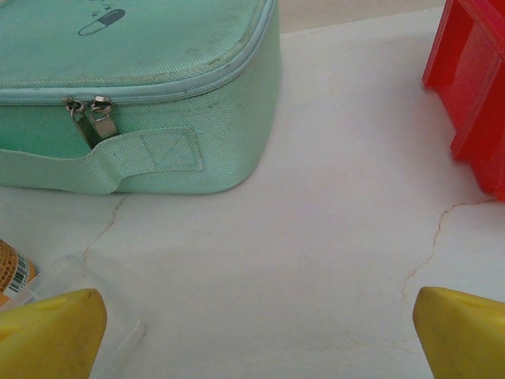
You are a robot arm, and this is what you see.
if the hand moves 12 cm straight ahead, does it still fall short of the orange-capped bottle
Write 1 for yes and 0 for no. 0
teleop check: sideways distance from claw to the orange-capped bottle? Just about 13.4 cm left.
